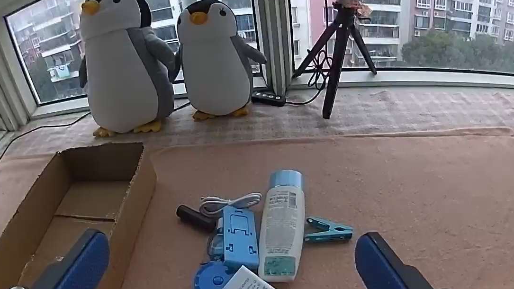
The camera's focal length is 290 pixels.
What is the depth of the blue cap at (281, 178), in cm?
35.0
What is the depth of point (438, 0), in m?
0.48
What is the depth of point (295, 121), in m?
0.50
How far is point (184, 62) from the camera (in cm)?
50.3
